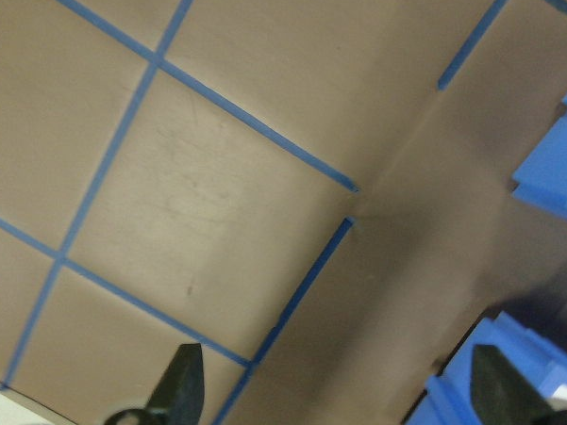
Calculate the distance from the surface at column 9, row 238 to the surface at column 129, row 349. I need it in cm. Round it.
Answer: 17 cm
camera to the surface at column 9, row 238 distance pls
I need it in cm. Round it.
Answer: 47 cm
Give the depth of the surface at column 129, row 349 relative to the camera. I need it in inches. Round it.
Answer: 19 in
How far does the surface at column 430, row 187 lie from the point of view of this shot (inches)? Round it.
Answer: 17 in
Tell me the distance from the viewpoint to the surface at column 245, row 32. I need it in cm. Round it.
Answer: 40 cm
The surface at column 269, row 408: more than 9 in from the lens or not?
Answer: yes
